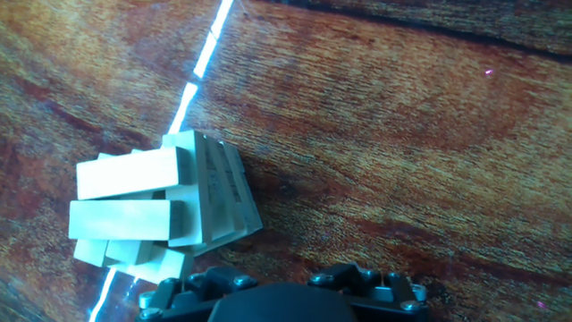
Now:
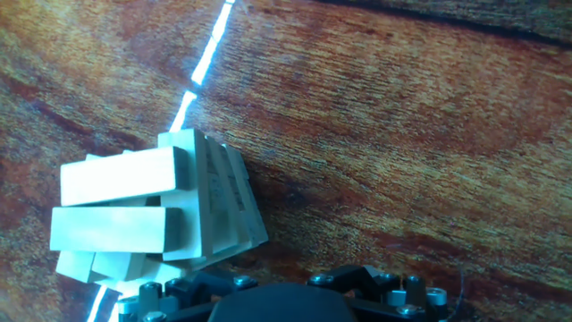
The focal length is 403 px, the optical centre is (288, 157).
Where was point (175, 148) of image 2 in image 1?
[177, 148]
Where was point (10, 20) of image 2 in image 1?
[21, 25]
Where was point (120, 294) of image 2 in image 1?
[130, 277]
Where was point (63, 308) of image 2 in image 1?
[77, 289]
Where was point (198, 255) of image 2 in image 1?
[199, 241]
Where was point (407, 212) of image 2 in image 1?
[386, 201]
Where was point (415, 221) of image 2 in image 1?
[393, 209]
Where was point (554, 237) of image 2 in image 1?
[516, 223]
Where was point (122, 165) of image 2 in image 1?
[132, 163]
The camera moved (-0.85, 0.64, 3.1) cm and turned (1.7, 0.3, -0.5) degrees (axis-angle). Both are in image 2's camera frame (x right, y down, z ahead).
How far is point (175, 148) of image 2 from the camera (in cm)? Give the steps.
Match in image 1: (177, 148)
Lens distortion: small
Corrected for the turn = (177, 148) rotated by (-1.7, -0.3, 0.5) degrees = (175, 159)
Parallax in y = 159 − 148 = 11 px
Pixels from centre = 159 − 157 = 2 px
Depth = (focal length × move down − pixels from centre × move ahead) / parallax = (403 × 0.64 − 2 × 3.1) / 11 = (257.92 − 6.2) / 11 = 251.72 / 11 = 22.9 cm
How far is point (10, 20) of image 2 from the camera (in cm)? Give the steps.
Match in image 1: (21, 25)
Lens distortion: small
Corrected for the turn = (21, 25) rotated by (-1.7, -0.3, 0.5) degrees = (22, 35)
Parallax in y = 35 − 20 = 15 px
Pixels from centre = 35 − 157 = -122 px
Depth = (focal length × move down − pixels from centre × move ahead) / parallax = (403 × 0.64 − (-122) × 3.1) / 15 = (257.92 − (-378.2)) / 15 = 636.12 / 15 = 42.4 cm
